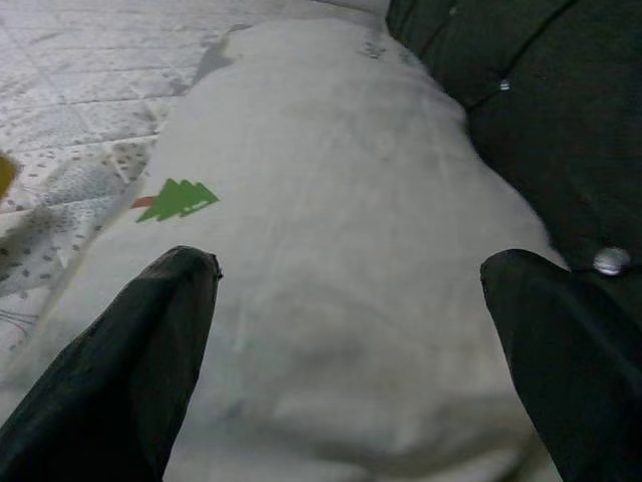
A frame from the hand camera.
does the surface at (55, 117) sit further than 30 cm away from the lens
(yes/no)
Yes
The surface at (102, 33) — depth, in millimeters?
757
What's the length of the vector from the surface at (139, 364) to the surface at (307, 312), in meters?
0.154
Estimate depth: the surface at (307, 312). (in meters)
0.212
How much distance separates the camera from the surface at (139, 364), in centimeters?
6.1
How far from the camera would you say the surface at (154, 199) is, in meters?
0.258
